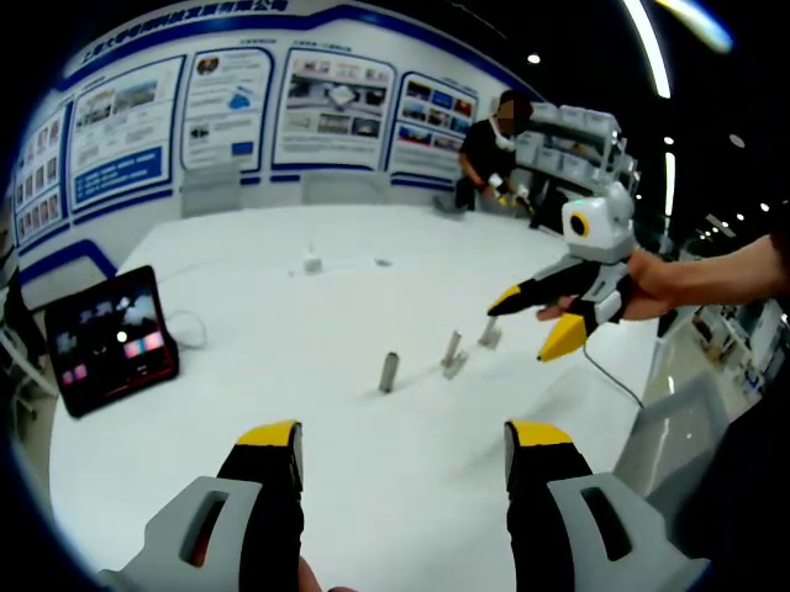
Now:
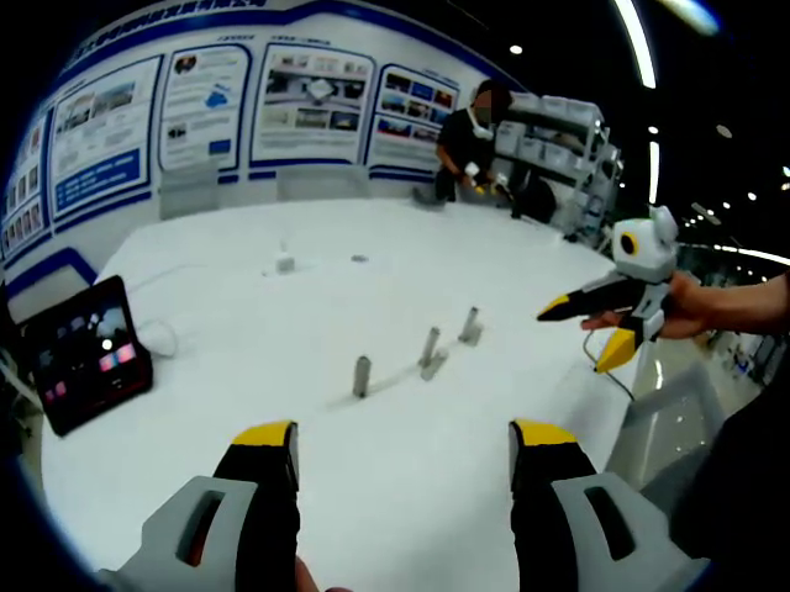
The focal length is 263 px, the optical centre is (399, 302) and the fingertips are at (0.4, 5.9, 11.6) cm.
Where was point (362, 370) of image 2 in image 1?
[389, 366]
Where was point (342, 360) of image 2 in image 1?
[368, 357]
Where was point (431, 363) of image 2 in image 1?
[453, 363]
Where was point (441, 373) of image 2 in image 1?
[462, 373]
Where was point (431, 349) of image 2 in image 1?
[453, 350]
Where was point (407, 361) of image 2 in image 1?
[431, 361]
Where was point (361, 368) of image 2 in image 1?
[388, 364]
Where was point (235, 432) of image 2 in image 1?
[242, 430]
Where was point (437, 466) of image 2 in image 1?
[456, 461]
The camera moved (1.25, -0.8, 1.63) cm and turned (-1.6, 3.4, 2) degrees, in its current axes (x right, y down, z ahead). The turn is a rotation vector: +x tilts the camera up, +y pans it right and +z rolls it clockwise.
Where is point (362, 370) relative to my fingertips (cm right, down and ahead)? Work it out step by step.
Match in image 1: (389, 366)
Lens distortion: too large to triangulate
Estimated depth ≈ 25.4 cm
Right of the camera ≈ -3.7 cm
Down from the camera ≈ 6.8 cm
Offset = (right, down, depth) - fingertips = (-3.7, 6.8, 25.4) - (0.4, 5.9, 11.6) = (-4.1, 0.9, 13.8) cm
Is that point where the fingertips would close? no
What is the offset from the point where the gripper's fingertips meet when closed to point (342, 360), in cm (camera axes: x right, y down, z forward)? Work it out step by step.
Match in image 1: (368, 357)
Lens distortion: too large to triangulate
Estimated depth ≈ 31.9 cm
Right of the camera ≈ -7.1 cm
Down from the camera ≈ 7.4 cm
Offset = (right, down, depth) - fingertips = (-7.1, 7.4, 31.9) - (0.4, 5.9, 11.6) = (-7.5, 1.5, 20.3) cm
Is that point where the fingertips would close? no
